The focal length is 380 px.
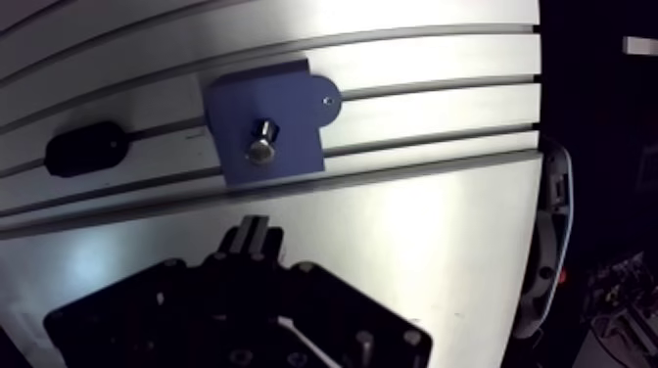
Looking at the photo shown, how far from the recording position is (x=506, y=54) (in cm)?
30.3

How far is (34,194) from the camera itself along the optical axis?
1.114 ft

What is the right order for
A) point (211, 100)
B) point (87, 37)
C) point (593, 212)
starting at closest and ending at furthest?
point (211, 100)
point (87, 37)
point (593, 212)

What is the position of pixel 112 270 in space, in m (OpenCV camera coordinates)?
(-0.245, 0.088, 0.376)

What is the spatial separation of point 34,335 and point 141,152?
399 mm

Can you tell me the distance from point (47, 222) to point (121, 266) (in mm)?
114

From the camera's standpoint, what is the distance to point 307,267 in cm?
13.0

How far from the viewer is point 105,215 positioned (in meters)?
0.356

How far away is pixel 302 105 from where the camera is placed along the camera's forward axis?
0.249 m

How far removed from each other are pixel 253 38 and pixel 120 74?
0.128m

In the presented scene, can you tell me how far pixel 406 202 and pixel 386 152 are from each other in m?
0.052

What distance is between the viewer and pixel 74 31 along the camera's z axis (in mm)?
269

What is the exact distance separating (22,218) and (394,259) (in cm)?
45.2

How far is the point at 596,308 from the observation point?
63.11 inches

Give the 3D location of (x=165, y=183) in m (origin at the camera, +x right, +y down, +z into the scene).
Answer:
(-0.158, -0.011, 0.349)

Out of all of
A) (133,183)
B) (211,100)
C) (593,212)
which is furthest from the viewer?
(593,212)

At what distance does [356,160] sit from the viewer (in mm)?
346

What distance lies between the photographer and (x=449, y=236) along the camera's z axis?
0.375 meters

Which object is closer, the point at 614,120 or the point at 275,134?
the point at 275,134

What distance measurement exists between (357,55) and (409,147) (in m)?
0.099

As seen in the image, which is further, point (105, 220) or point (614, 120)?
point (614, 120)

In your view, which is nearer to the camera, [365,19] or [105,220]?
[365,19]

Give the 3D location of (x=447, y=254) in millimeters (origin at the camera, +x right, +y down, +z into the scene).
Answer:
(132, 65, 385)
